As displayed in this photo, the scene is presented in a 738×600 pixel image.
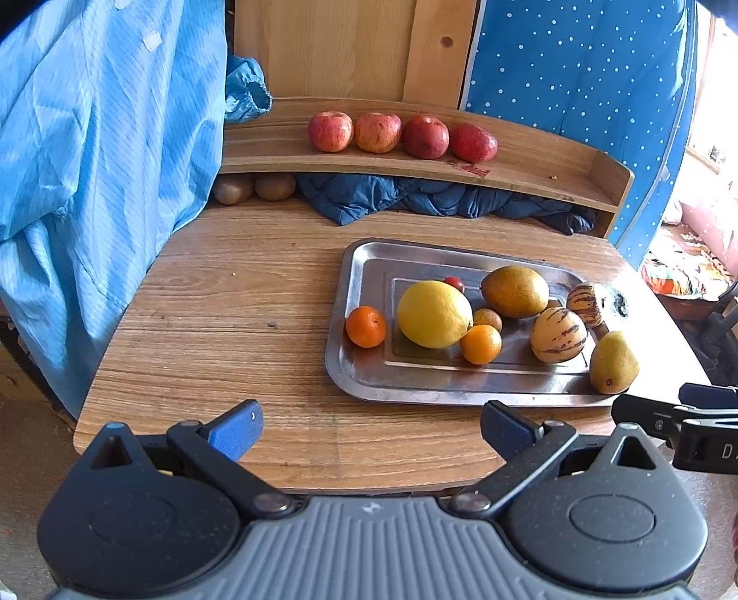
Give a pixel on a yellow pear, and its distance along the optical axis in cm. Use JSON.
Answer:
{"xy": [613, 363], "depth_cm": 24.3}

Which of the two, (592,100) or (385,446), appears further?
(592,100)

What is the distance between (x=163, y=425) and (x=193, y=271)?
0.603 feet

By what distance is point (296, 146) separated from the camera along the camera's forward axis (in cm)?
43.8

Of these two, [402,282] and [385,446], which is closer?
[385,446]

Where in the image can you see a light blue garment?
[92, 160]

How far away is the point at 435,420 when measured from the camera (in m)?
0.25

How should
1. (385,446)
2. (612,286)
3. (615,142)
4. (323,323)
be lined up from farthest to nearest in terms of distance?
(615,142)
(612,286)
(323,323)
(385,446)

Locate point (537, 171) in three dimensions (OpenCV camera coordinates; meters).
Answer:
(0.279, -0.249, 0.490)

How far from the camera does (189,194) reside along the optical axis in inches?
15.22

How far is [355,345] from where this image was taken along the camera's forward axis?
0.29 meters

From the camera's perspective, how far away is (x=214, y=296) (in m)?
0.31

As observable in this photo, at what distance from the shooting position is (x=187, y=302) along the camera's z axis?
302mm

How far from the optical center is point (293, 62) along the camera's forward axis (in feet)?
1.29

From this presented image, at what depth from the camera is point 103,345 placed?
0.28m

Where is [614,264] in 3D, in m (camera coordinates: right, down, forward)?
(0.391, -0.088, 0.446)

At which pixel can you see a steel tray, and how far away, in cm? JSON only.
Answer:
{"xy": [364, 277], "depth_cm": 35.3}

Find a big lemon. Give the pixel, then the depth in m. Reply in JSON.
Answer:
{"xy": [433, 313], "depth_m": 0.263}

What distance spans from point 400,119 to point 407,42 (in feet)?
0.42

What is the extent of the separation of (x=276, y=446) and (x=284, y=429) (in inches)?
0.58

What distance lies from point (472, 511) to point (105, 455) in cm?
9.2
